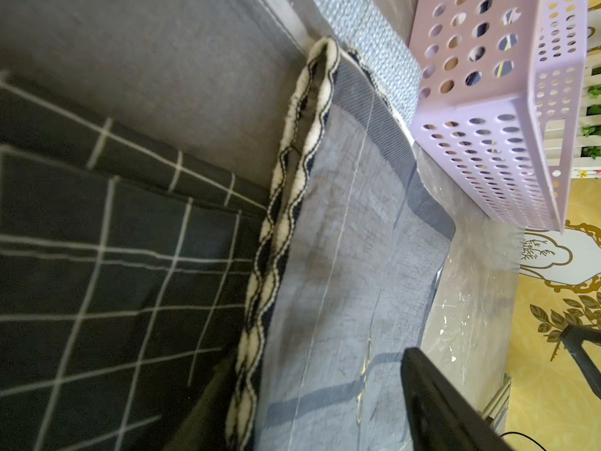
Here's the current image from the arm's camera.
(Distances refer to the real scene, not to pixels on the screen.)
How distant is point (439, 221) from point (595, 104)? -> ~51.2 centimeters.
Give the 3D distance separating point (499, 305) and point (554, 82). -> ~37.1 centimeters.
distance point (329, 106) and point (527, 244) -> ~80.0 centimeters.
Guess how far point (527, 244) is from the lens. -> ~62.5 centimeters.
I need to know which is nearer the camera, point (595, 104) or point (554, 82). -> Point (554, 82).
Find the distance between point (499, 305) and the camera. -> ~46.9 centimeters.
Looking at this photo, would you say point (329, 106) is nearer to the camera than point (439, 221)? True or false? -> True.
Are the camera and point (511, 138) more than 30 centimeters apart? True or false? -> False.
